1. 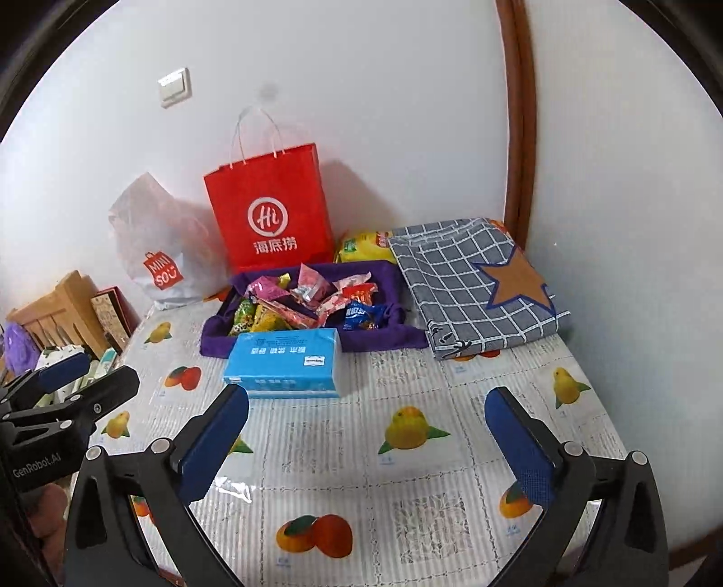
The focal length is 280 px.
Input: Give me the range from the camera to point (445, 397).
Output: 34.7 cm
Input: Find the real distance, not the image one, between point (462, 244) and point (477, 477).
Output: 45.6 cm
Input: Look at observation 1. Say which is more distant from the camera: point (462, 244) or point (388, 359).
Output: Point (462, 244)
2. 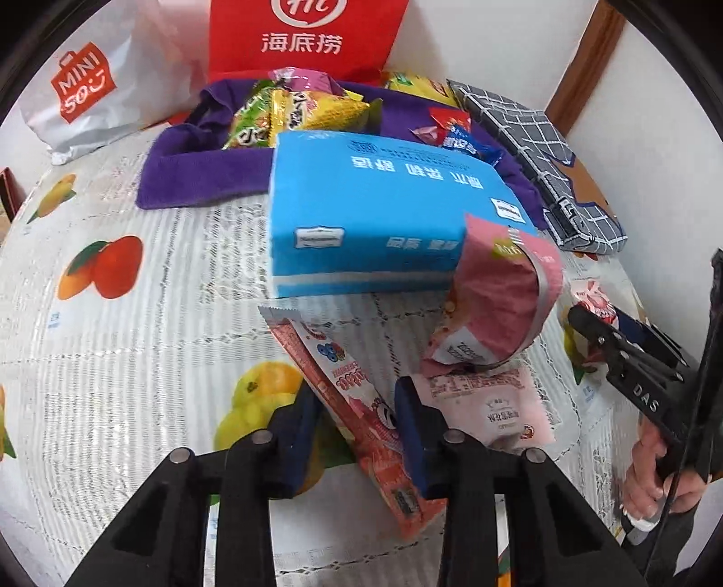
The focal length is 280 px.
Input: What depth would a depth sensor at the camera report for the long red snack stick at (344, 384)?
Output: 11.0 cm
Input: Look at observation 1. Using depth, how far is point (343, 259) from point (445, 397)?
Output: 35.7 cm
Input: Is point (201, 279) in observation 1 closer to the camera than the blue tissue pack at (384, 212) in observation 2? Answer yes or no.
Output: No
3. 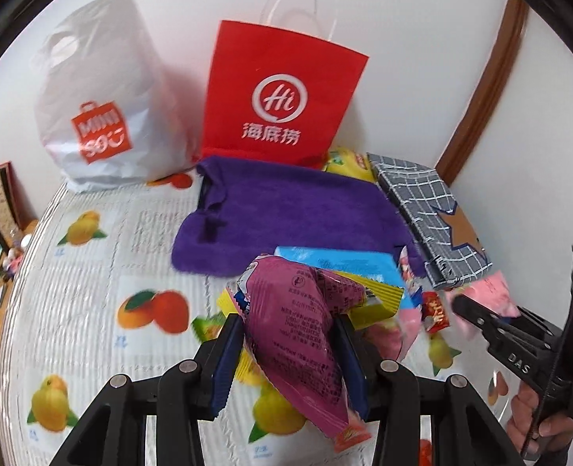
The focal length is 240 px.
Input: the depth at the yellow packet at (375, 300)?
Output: 11.7 cm
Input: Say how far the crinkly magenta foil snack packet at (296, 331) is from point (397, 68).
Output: 60.2 cm
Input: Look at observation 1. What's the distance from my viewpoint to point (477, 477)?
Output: 25.4 cm
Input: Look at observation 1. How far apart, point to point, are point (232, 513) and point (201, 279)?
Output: 48.4 cm
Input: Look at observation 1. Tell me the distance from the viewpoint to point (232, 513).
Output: 23.2 cm
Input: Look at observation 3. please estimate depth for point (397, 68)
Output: 42.8 cm
